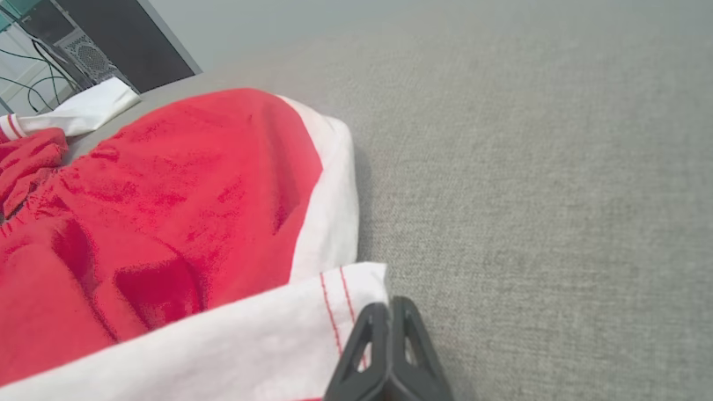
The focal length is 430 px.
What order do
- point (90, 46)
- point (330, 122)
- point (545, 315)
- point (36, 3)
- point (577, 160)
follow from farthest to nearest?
point (90, 46)
point (36, 3)
point (330, 122)
point (577, 160)
point (545, 315)

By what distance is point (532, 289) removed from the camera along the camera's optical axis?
4.24 inches

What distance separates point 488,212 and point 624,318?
5.1cm

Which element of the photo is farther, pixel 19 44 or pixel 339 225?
pixel 19 44

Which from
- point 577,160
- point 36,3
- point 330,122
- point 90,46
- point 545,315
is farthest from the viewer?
point 90,46

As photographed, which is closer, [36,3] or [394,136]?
[394,136]

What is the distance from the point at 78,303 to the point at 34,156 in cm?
30.9

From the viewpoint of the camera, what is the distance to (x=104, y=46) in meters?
1.35

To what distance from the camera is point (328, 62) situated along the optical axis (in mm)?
287

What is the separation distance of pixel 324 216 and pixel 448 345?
0.06 m

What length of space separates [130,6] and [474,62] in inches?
60.52

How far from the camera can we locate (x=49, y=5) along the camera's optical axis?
1240 mm

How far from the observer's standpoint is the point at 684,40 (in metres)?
0.15

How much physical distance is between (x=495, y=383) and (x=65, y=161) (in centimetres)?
42.3

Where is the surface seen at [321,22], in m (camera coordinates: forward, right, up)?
(0.672, -0.048, 0.249)

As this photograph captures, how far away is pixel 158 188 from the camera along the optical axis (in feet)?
0.64

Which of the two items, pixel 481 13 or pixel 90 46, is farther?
pixel 90 46

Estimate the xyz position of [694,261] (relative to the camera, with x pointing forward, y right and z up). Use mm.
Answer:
(95, 78, -14)

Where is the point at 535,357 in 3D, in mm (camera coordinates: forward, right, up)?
(95, 42, -36)

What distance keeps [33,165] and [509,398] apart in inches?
16.46

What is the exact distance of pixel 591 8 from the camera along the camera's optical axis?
0.20 meters

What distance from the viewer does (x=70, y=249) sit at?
17.4cm

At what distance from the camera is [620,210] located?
0.11 meters
